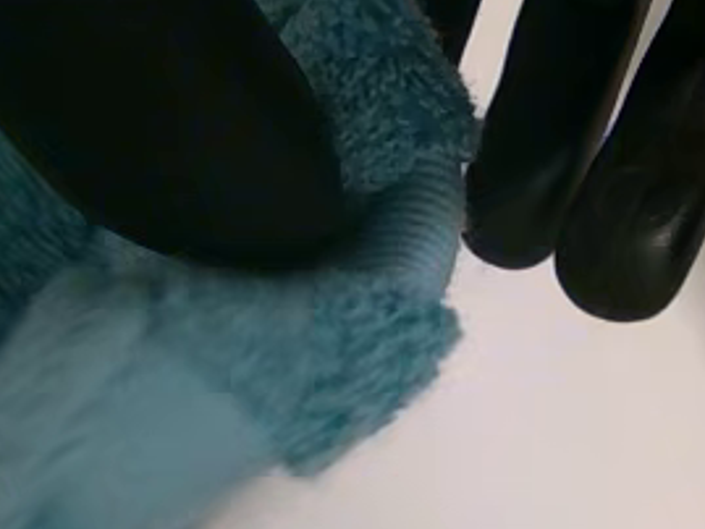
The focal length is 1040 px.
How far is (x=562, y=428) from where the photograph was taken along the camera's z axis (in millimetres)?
469

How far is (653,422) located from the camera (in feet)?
1.757

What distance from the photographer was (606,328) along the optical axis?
531mm

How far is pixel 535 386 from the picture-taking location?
18.29 inches

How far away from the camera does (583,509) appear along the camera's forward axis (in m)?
0.458

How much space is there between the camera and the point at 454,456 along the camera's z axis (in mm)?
406
